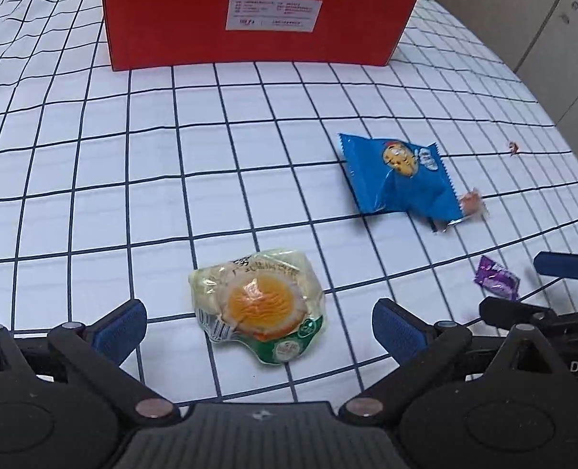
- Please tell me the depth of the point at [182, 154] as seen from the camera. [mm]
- 230 mm
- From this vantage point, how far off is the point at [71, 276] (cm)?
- 17.4 cm
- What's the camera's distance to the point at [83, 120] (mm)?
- 228 mm
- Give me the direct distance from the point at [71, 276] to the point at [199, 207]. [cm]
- 8.8 cm
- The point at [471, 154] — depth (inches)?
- 11.8 in
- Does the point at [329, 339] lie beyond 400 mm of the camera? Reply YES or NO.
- NO
